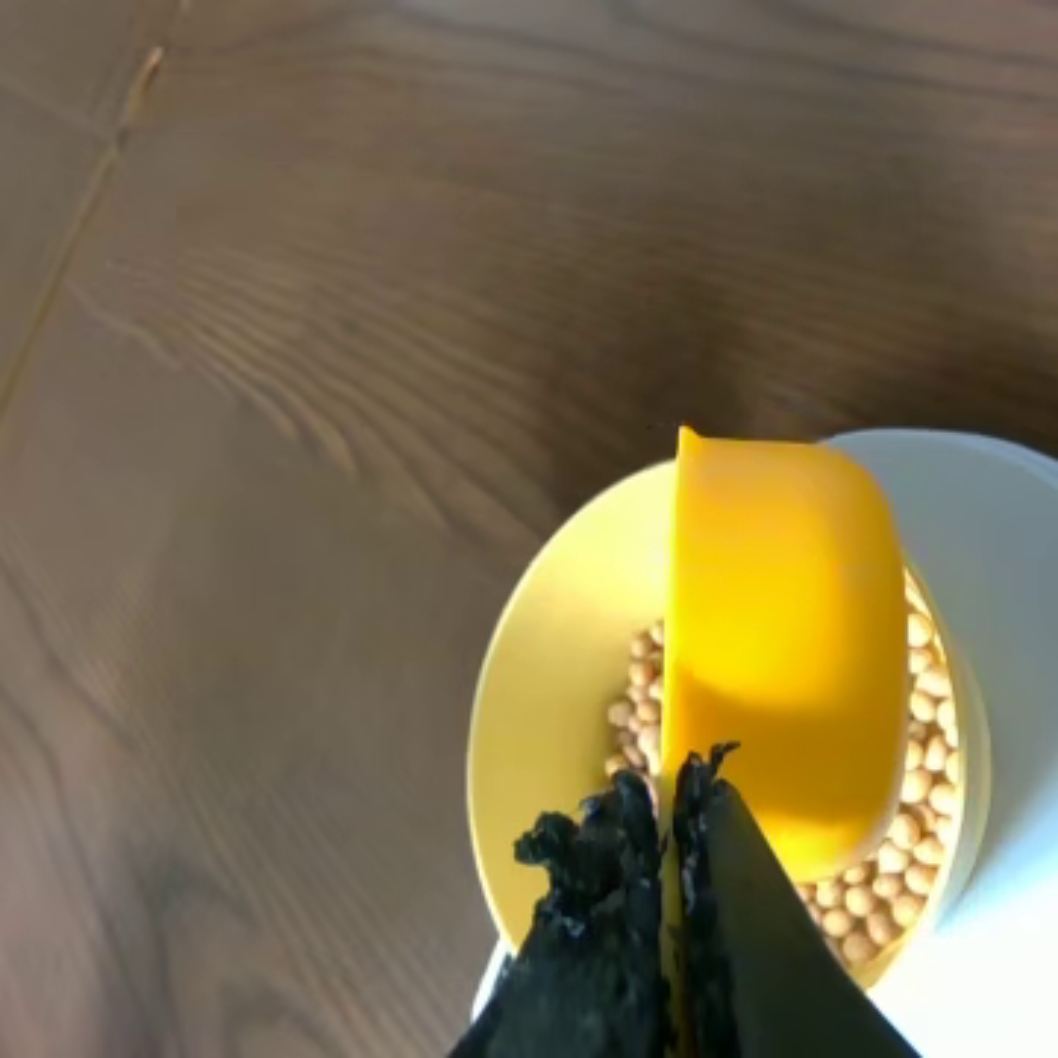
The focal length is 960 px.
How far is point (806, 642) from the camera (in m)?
0.119
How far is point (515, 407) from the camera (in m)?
0.377
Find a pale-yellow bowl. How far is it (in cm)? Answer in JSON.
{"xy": [592, 589], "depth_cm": 23.5}
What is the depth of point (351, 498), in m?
0.430
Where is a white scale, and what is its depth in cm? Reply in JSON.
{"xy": [1047, 971], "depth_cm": 18.0}
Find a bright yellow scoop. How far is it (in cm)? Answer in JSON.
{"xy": [786, 648], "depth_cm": 11.7}
